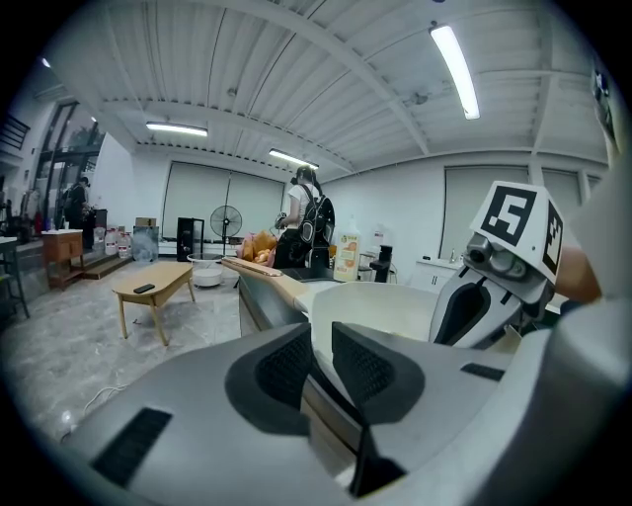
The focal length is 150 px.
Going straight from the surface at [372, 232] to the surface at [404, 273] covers 1.15 m.
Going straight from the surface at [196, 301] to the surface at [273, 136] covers 2.99 m.
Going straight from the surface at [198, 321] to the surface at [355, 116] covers 3.44 m.
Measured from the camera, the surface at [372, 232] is 3.33 m away.
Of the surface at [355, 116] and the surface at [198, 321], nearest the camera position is the surface at [198, 321].
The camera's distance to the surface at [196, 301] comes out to 1.51 m.
